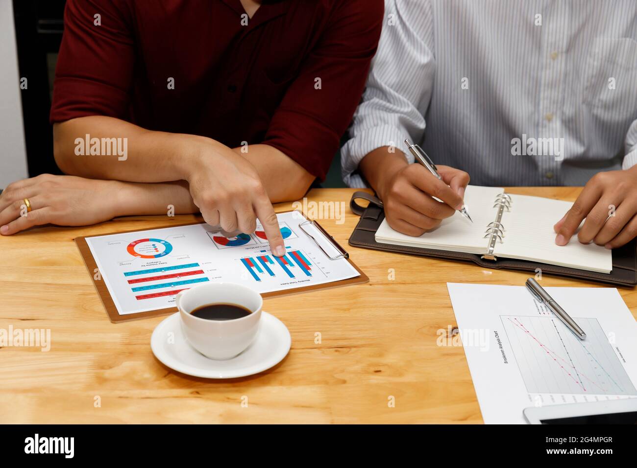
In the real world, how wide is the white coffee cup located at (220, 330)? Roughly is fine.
3 inches

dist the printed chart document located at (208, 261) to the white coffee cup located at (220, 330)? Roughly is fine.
9 inches

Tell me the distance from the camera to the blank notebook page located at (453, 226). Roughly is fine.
47 inches

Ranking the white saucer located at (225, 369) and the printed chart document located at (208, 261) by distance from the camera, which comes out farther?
the printed chart document

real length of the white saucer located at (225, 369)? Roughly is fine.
5 inches

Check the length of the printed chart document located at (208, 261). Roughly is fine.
11 inches

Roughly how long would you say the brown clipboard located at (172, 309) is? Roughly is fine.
12 inches

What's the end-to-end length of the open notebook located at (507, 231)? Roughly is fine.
11 inches

